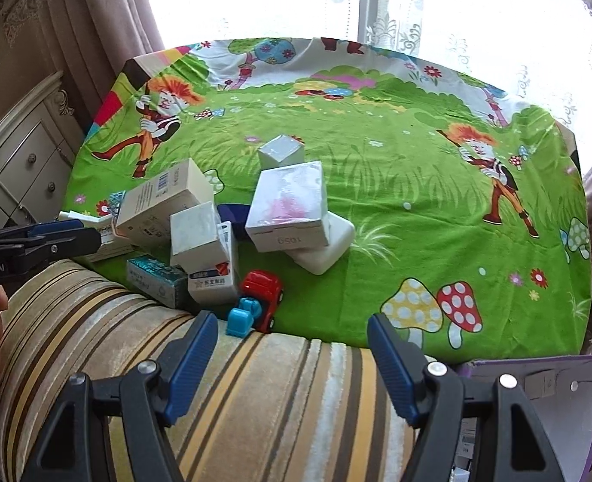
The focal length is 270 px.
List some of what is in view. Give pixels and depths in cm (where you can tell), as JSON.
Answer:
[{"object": "red toy truck", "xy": [263, 293], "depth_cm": 21.7}, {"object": "purple box", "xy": [564, 412]}]

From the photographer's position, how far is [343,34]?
550 mm

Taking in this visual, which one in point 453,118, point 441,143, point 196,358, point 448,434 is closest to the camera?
point 448,434

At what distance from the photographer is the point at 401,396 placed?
0.071 meters

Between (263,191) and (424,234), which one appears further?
(424,234)

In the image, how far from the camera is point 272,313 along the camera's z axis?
227 mm

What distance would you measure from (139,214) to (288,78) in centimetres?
45.4

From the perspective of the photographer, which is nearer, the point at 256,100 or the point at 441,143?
the point at 441,143

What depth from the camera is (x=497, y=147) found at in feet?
1.235

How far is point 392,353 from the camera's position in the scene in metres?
0.085

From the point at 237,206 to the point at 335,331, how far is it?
0.497ft

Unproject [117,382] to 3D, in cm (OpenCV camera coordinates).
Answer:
(-6.0, 4.7, 6.4)

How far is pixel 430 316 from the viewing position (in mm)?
224

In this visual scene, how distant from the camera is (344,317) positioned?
0.229 meters

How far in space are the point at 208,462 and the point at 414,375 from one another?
114mm

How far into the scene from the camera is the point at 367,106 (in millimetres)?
429

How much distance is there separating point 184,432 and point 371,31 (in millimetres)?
792

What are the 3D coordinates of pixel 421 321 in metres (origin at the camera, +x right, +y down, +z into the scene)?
(0.119, 0.076, 0.222)
